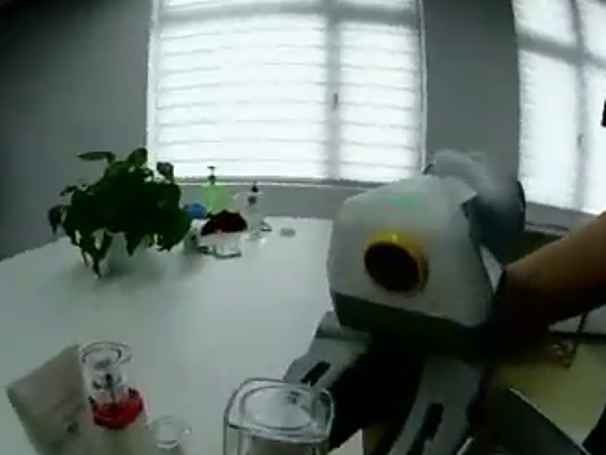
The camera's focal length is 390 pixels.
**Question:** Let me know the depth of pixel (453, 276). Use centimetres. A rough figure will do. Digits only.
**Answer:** 14

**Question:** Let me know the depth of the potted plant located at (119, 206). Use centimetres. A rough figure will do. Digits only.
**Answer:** 89

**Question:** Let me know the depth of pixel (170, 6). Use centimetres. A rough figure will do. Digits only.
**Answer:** 236

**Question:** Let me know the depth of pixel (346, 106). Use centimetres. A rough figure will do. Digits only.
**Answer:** 243

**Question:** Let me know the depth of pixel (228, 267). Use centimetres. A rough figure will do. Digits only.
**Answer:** 108

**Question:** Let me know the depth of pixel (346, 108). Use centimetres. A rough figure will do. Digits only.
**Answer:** 243

